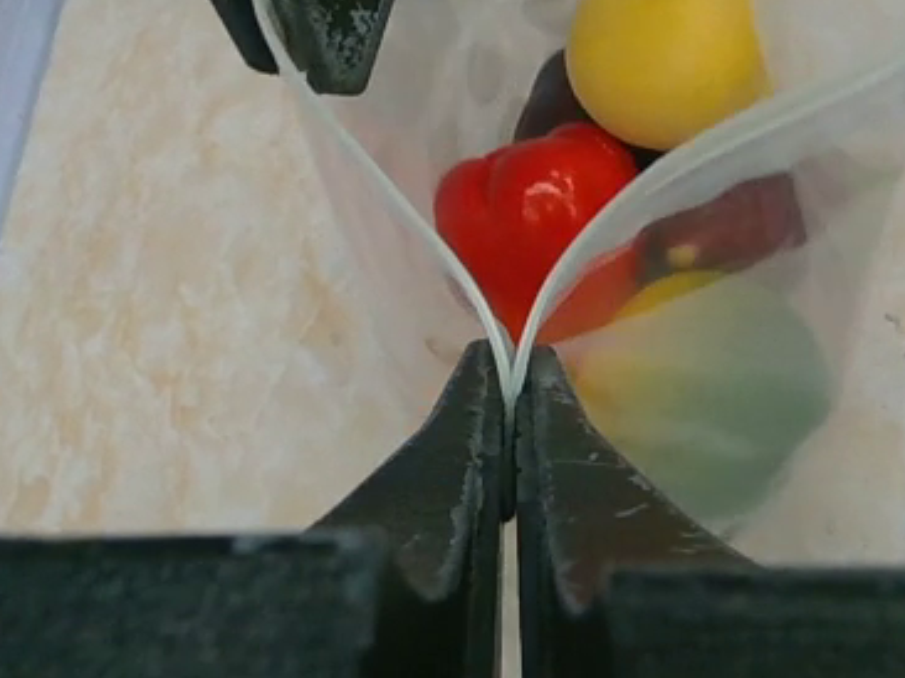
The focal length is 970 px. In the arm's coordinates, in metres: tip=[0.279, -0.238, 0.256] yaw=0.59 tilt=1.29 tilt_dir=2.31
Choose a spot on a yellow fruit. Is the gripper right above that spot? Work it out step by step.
Yellow fruit: pixel (663, 55)
Going straight down, the gripper lands at: (839, 525)
Offset right in the image ~ 0.000 m
Offset up in the image ~ 0.105 m
Image right, in the arm's axes = (cos(yaw), sin(yaw)) = (cos(0.59), sin(0.59)) = (0.831, 0.556)
Image up, in the arm's axes = (-sin(yaw), cos(yaw)) = (-0.556, 0.831)
Move = offset right * image right + offset up * image up = 0.000 * (0.831, 0.556) + 0.105 * (-0.556, 0.831) = (-0.058, 0.087) m
Target = tip + move = (0.279, -0.238) + (-0.058, 0.087) = (0.221, -0.151) m
Distance to move = sqrt((-0.058)**2 + 0.087**2) = 0.105 m
Lined up (within 0.02 m)? 0.105 >= 0.02, so no
